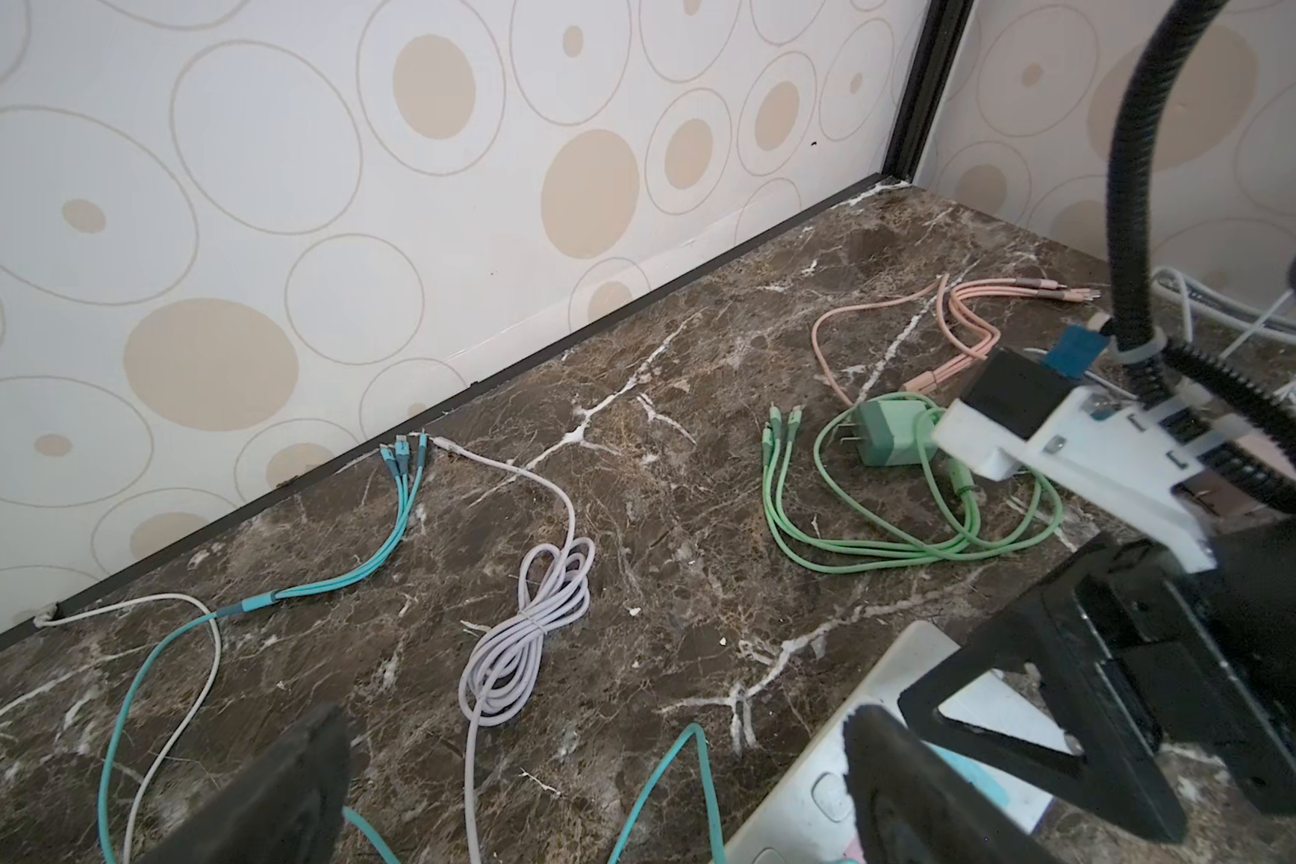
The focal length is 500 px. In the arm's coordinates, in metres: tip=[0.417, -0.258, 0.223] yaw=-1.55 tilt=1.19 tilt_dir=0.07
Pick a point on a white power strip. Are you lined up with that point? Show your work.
White power strip: at (795, 853)
Where the gripper would land if lowered vertically: (643, 851)
Offset right in the picture ≈ 0.068 m
Offset up in the picture ≈ -0.003 m
Picture right, in the arm's axes = (cos(yaw), sin(yaw)) = (cos(-1.55), sin(-1.55)) = (0.021, -1.000)
Picture up, in the arm's axes = (-sin(yaw), cos(yaw)) = (1.000, 0.021)
Move = offset right * picture right + offset up * picture up = 0.068 * (0.021, -1.000) + (-0.003) * (1.000, 0.021) = (-0.002, -0.068) m
New position = tip + move = (0.417, -0.258) + (-0.002, -0.068) = (0.415, -0.326) m
Length of the move = sqrt((-0.002)^2 + (-0.068)^2) = 0.068 m
Lined up (within 0.02 m)? 0.068 >= 0.02, so no
